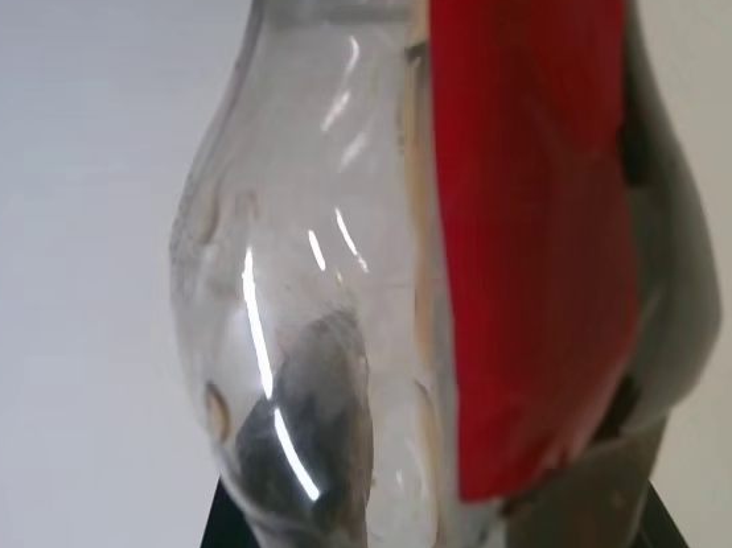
Judging by eye, the spot at pixel (x=554, y=540) is 2.4 in from the camera.
From the spot at pixel (x=473, y=493) to the spot at pixel (x=579, y=546) it is 0.6 in.
The camera depth at the spot at pixel (x=504, y=544) is 2.6 in.
The distance from the camera to the spot at pixel (x=502, y=460) is 3.1 in.
